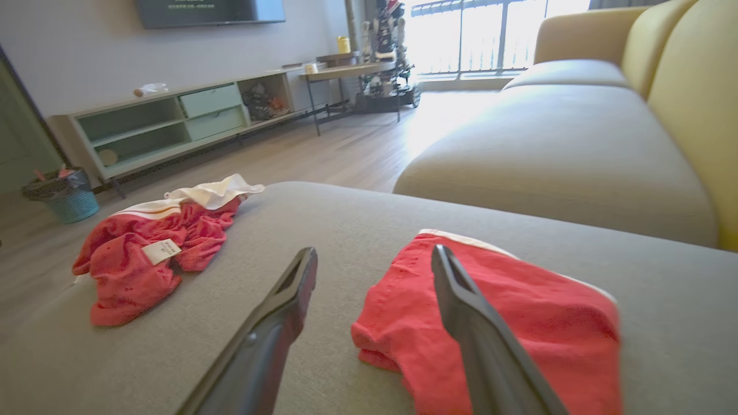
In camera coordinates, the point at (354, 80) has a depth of 9.8 feet.
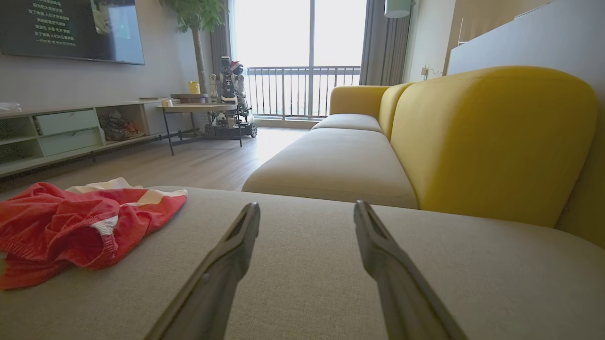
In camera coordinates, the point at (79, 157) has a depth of 6.8 feet.
